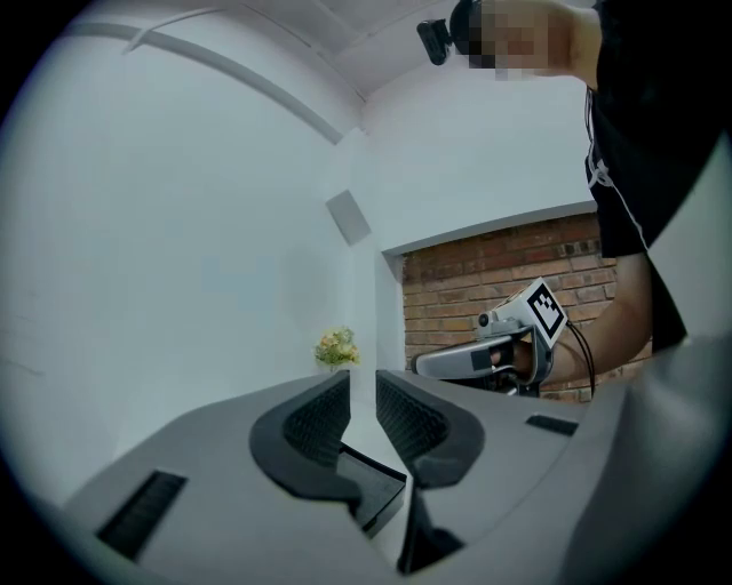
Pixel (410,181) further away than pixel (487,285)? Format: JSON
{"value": true}

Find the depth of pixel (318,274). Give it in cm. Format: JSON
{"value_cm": 63.5}

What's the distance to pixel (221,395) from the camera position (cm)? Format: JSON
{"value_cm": 33.3}

